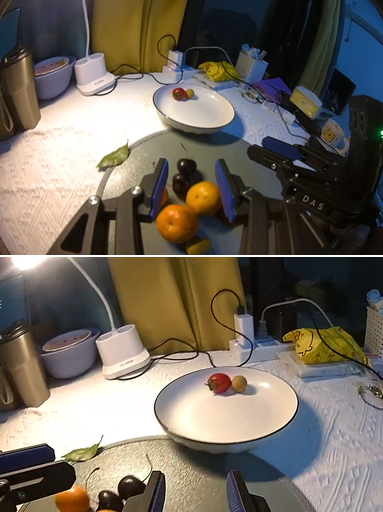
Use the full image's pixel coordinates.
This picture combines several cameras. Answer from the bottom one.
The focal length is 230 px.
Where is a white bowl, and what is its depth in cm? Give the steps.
Location: (184, 419)
Opposite edges: (154, 411), (298, 408)
Size in the image = sqrt((298 - 154)^2 + (411 - 408)^2) = 144 px
Physical size ≈ 17.1 cm
Depth = focal length * physical size / size in the image = 230 * 17.1 / 144 = 27.3 cm
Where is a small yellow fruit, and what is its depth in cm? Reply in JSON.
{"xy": [239, 384], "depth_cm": 32.1}
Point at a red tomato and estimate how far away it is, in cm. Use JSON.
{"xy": [219, 382], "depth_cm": 32.3}
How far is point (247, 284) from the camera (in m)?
0.45
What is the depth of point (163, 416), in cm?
27.9
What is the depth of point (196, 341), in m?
0.49
